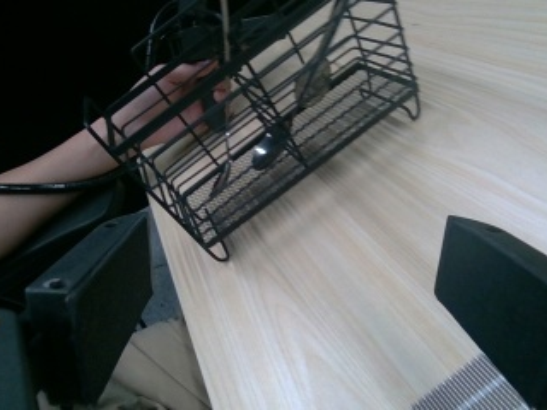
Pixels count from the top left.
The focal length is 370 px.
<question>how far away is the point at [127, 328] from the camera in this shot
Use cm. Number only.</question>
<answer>8.2</answer>
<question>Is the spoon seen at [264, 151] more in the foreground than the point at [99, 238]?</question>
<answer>no</answer>
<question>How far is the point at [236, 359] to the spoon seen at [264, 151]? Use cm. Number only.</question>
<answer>16.1</answer>
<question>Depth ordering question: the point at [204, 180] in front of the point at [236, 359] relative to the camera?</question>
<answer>no</answer>
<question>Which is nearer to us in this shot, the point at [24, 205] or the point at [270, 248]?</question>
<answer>point at [270, 248]</answer>
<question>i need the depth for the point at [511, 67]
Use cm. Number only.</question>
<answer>29.1</answer>
